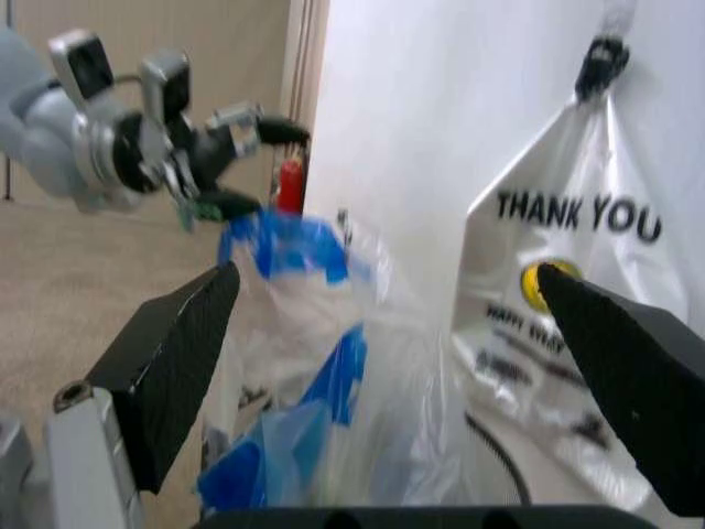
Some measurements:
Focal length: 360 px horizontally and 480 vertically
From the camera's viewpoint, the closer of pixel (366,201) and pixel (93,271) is pixel (366,201).
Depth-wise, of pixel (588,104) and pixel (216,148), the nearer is pixel (216,148).
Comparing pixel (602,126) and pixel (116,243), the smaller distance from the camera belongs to pixel (602,126).
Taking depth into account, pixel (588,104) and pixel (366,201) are 19 in apart.
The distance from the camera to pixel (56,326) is 36 in.
